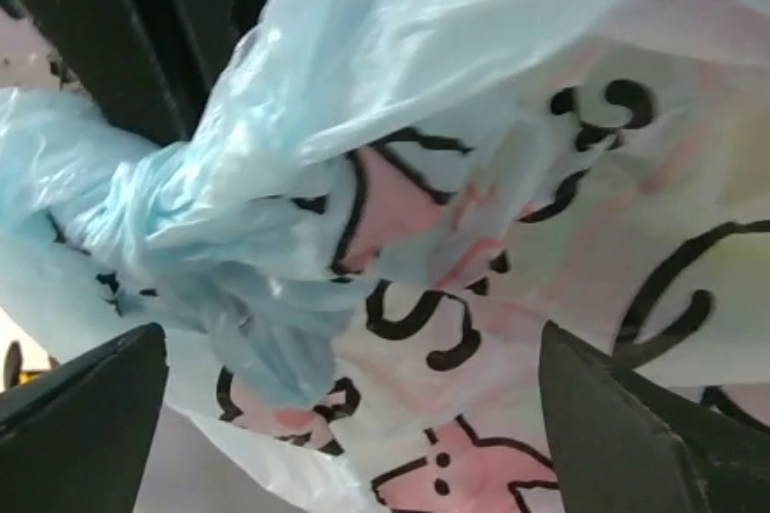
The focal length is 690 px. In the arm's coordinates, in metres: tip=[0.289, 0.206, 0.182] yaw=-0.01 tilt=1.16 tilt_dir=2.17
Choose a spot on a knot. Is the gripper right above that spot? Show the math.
Knot: pixel (194, 217)
Where the gripper would land: (348, 341)
Offset right in the picture ≈ 0.017 m (measured in the arm's xy plane; from this camera angle, the point appears left of the landing spot)
Offset up in the picture ≈ 0.025 m
Picture right, in the arm's axes = (cos(yaw), sin(yaw)) = (cos(-0.01), sin(-0.01)) = (1.000, -0.010)
Picture up, in the arm's axes = (-sin(yaw), cos(yaw)) = (0.010, 1.000)
Move = offset right · picture right + offset up · picture up = 0.017 · (1.000, -0.010) + 0.025 · (0.010, 1.000) = (0.017, 0.025) m
Target = tip + move = (0.289, 0.206) + (0.017, 0.025) = (0.306, 0.231) m
Length of the move = √(0.017² + 0.025²) = 0.030 m
Lined up (within 0.02 m)? 0.030 ≥ 0.02, so no
